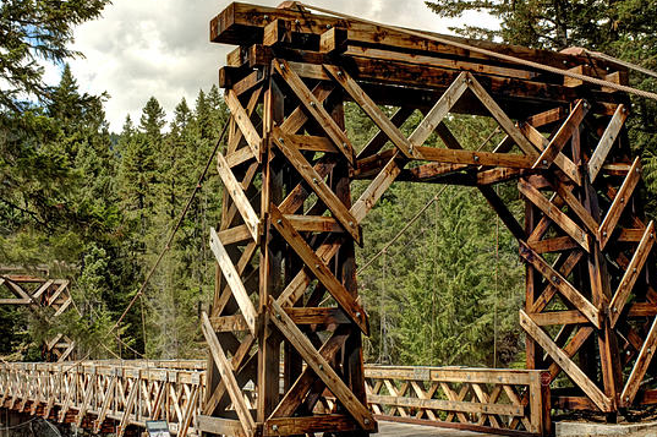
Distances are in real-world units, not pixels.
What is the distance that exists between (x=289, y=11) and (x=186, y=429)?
26.8 ft

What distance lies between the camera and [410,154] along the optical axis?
9668 mm

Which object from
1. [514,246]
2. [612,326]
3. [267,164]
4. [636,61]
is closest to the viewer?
[267,164]

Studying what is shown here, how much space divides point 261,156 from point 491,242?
91.8 feet

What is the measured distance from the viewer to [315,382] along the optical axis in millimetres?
8741

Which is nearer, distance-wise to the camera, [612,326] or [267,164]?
[267,164]

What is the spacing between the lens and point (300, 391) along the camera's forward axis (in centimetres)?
857

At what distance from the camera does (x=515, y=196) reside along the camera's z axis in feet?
64.4

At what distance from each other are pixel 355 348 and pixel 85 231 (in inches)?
321

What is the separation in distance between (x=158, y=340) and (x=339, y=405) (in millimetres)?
42205

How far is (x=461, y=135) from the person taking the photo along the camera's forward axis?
22388mm

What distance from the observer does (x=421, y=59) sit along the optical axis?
10.1 metres

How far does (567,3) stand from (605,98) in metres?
8.04

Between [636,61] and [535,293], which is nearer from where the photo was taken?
[535,293]

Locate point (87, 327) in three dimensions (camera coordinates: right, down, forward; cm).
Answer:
(-484, 218, 1548)

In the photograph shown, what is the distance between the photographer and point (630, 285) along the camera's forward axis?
1116 cm

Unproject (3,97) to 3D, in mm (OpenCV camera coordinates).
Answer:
(-6189, -2304, 14474)

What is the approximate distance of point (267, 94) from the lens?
8874 mm

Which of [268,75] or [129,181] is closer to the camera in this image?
[268,75]

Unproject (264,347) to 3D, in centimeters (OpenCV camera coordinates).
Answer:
(-69, 138, 832)

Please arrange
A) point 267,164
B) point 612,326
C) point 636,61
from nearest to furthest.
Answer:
point 267,164, point 612,326, point 636,61

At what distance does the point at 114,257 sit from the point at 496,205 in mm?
40316

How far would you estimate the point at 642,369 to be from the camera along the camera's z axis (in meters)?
11.1
